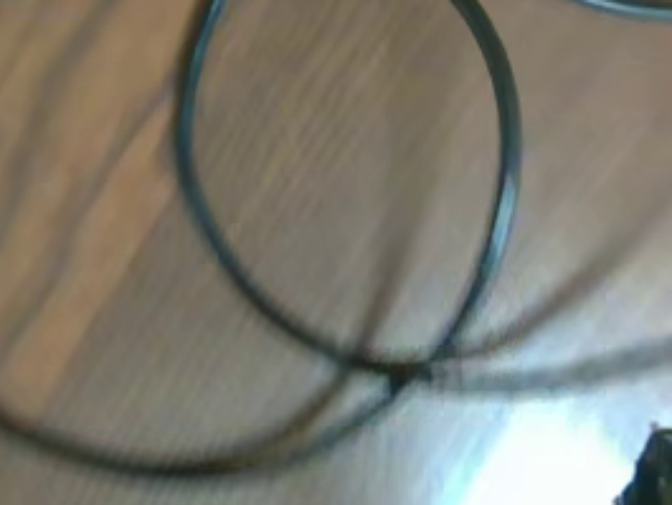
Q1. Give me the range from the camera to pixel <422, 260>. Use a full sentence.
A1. From where the picture was taken, pixel <422, 260> is about 24.2 cm away.

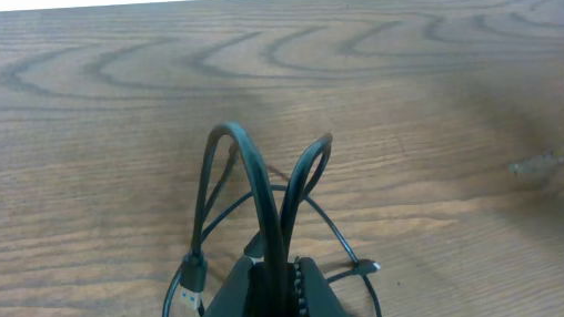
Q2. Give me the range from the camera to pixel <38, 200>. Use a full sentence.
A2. From where the picture was taken, pixel <38, 200> is about 32.8 cm away.

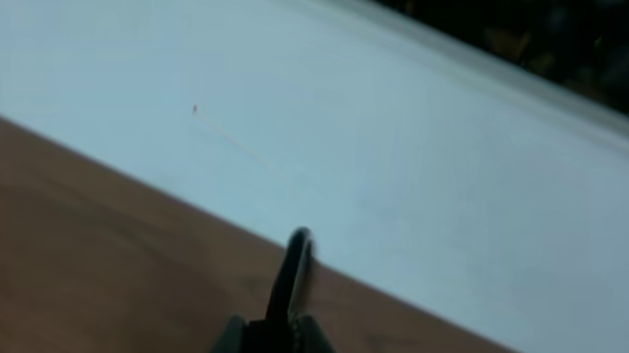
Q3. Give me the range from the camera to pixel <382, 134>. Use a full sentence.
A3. From where the picture was taken, pixel <382, 134> is about 57.6 cm away.

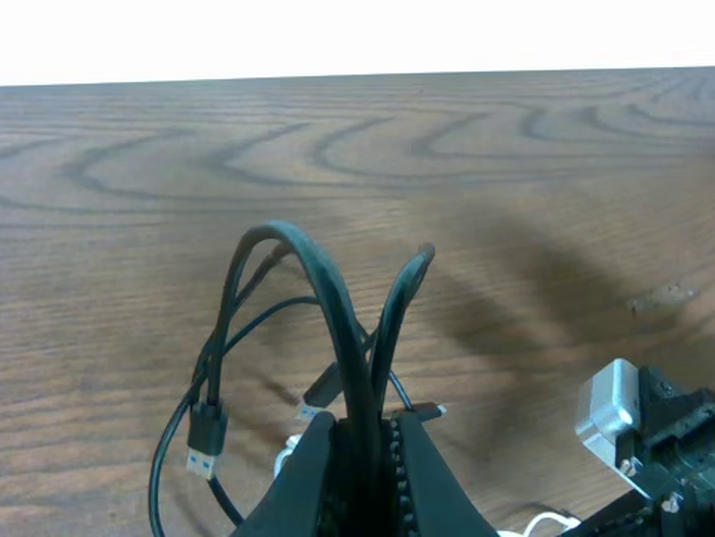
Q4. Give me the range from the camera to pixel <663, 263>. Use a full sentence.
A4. From where the picture was taken, pixel <663, 263> is about 47.7 cm away.

